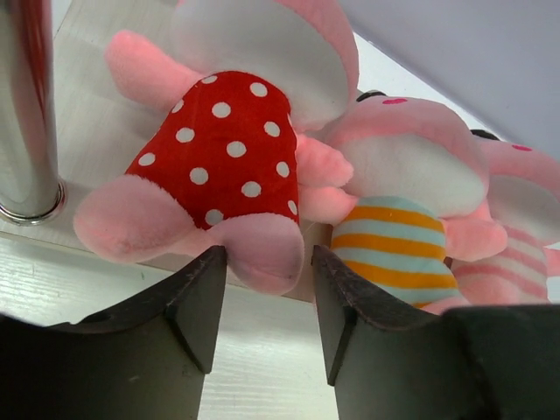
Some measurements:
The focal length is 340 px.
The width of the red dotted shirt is 2.8 inches.
